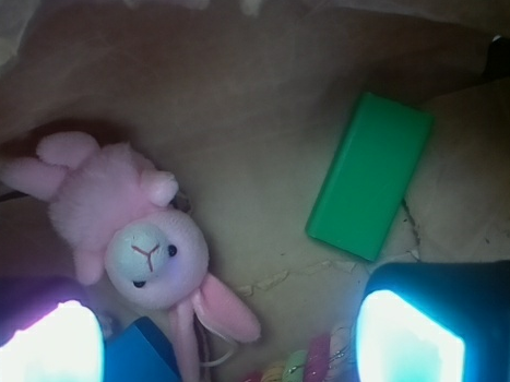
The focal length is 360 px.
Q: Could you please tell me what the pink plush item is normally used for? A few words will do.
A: playing and cuddling
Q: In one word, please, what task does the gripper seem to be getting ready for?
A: Grasping
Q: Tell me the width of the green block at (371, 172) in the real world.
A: 1.1 inches
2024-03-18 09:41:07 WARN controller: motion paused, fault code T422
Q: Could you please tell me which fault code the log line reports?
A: fault code T422
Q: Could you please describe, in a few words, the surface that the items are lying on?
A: a creased, brownish surface
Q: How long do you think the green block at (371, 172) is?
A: 2.3 inches
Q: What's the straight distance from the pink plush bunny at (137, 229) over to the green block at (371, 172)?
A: 3.5 inches
